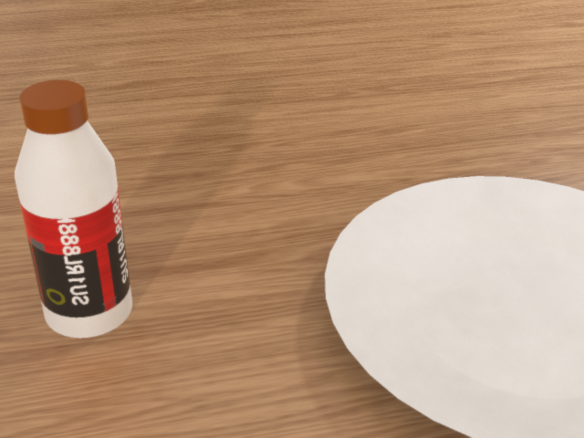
Which has the larger depth value, the spot at pixel (234,176) or the bottle @ (71,213)?
[A] the spot at pixel (234,176)
[B] the bottle @ (71,213)
-> A
Which has the larger depth value, the spot at pixel (405,154) or the spot at pixel (278,416)?
[A] the spot at pixel (278,416)
[B] the spot at pixel (405,154)
-> B
Which has the larger depth value, the spot at pixel (71,149) or the spot at pixel (581,75)?
[A] the spot at pixel (71,149)
[B] the spot at pixel (581,75)
-> B
please estimate depth for the spot at pixel (368,428)
[A] 172 mm
[B] 265 mm
[C] 409 mm
-> C
Work out how far the bottle @ (71,213) is from the spot at pixel (368,428).
[A] 334 mm
[B] 627 mm
[C] 179 mm
-> C
How far into the scene is the spot at pixel (115,241), counting from the camera?
[A] 434 mm
[B] 257 mm
[C] 734 mm
[D] 152 mm
-> A
Estimate the real-world distance between the spot at pixel (234,176) and the spot at pixel (405,154).
[A] 74 mm
[B] 127 mm
[C] 220 mm
[D] 381 mm
-> B
